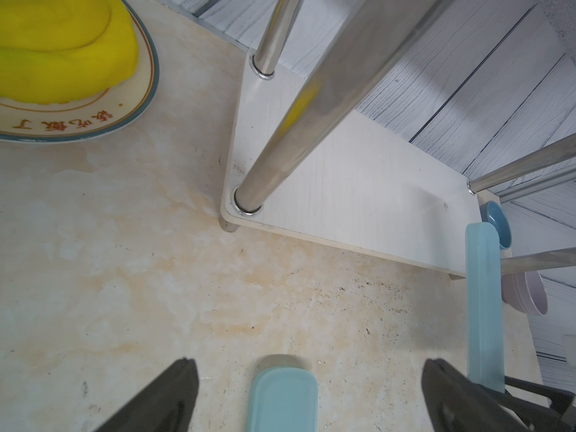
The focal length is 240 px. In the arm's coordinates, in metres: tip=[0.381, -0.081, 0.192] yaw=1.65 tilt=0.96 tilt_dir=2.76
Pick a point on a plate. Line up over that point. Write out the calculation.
Plate: pixel (77, 126)
Where the gripper would land: (206, 342)
Gap right in the image ≈ -0.133 m
Gap up in the image ≈ 0.168 m
Image right, in the arm's axes = (cos(yaw), sin(yaw)) = (cos(1.65), sin(1.65)) = (-0.079, 0.997)
Image up, in the arm's axes = (-sin(yaw), cos(yaw)) = (-0.997, -0.079)
Move = gap right × image right + gap up × image up = -0.133 × (-0.079, 0.997) + 0.168 × (-0.997, -0.079) = (-0.157, -0.146) m
Goal = tip + move = (0.381, -0.081) + (-0.157, -0.146) = (0.224, -0.227) m
Length of the move = √((-0.157)² + (-0.146)²) = 0.214 m
Lined up before the move (within 0.02 m)? 0.214 ≥ 0.02, so no
